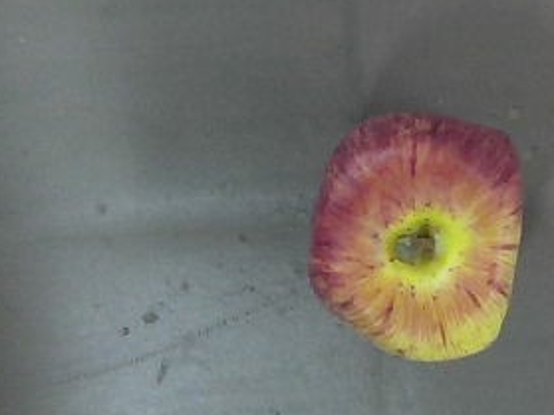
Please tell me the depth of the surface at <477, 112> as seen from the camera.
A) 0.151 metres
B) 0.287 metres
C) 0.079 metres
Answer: B)
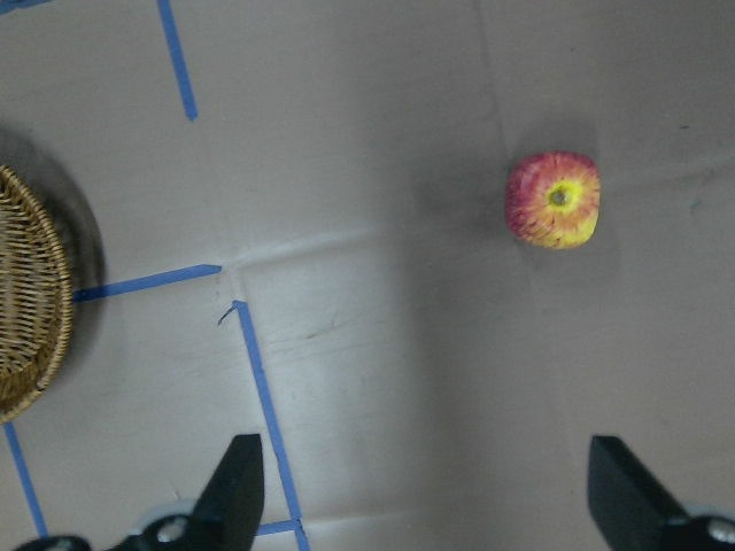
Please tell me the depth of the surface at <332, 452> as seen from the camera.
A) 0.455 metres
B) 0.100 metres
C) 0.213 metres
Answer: A)
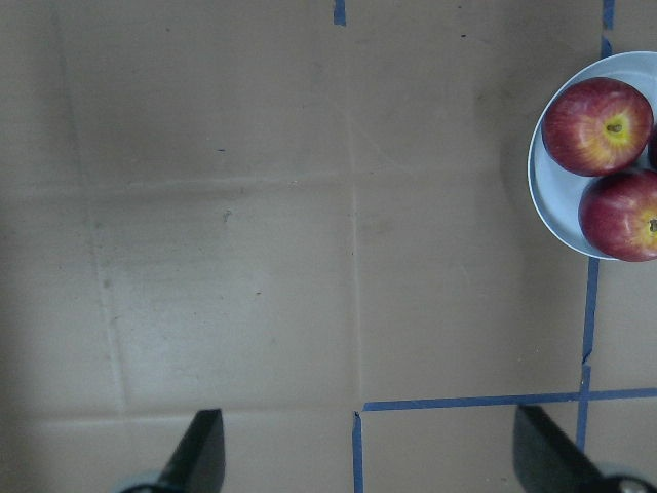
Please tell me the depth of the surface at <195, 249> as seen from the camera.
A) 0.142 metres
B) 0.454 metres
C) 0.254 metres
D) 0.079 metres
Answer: B)
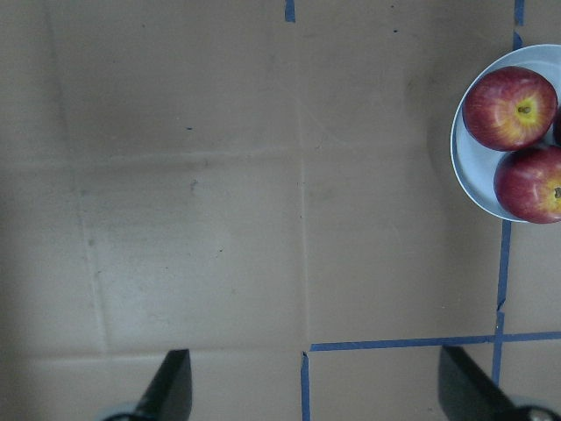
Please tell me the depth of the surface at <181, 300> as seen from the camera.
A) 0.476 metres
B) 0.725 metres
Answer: A)
